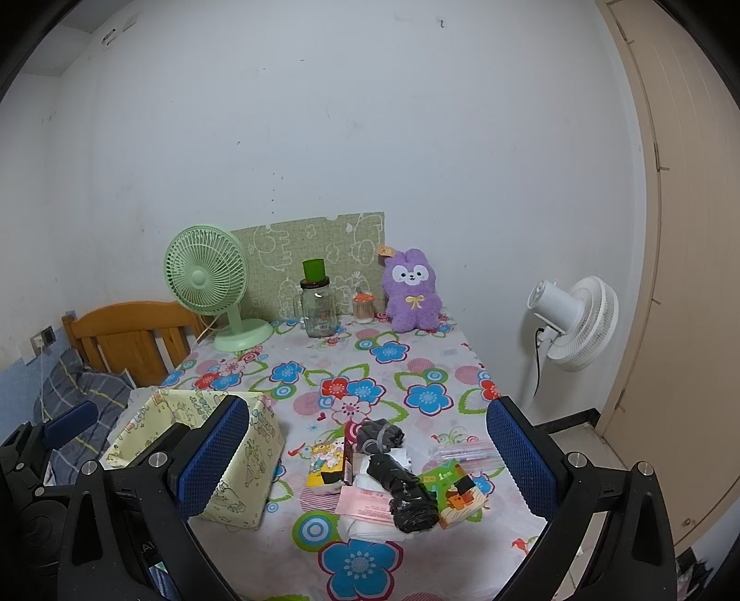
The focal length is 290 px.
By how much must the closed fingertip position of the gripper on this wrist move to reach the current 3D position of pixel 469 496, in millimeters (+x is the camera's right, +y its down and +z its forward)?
(109, 158, 121)

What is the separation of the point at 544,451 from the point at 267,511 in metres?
0.33

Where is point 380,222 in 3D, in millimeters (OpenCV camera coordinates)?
(34, -256, 740)

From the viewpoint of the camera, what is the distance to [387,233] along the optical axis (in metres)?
0.75

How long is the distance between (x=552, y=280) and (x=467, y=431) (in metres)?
0.70

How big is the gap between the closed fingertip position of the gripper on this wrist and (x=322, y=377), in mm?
426

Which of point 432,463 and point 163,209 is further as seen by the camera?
point 163,209

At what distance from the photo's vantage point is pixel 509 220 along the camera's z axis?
0.73 meters

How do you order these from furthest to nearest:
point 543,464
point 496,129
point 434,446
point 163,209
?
1. point 163,209
2. point 496,129
3. point 434,446
4. point 543,464

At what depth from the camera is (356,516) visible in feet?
0.79

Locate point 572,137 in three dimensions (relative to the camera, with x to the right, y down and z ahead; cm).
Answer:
(66.8, -58.4, 60.7)

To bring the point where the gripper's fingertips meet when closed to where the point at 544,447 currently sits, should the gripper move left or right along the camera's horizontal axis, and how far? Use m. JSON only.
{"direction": "right", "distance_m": 0.054}

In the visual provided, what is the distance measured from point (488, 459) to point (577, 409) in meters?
1.16

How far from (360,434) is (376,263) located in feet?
1.72

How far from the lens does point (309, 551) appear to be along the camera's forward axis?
22.2 centimetres

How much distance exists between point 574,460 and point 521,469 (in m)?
0.02

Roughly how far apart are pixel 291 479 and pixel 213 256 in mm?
467

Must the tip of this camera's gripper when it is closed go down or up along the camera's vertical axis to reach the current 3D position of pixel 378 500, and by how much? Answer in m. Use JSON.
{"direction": "down", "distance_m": 0.158}

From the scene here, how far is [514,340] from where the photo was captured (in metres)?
0.88

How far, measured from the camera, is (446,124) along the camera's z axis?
0.63 m

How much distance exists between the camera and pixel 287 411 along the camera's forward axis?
0.45 meters

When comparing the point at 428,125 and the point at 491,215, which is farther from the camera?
the point at 491,215

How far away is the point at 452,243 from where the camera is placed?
76.3cm

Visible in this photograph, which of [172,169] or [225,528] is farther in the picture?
[172,169]

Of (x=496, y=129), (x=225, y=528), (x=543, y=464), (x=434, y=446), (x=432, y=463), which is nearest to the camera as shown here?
(x=543, y=464)

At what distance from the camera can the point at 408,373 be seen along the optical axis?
0.53 metres

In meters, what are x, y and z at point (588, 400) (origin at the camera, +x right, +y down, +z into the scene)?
(1.072, 0.405, 1.030)
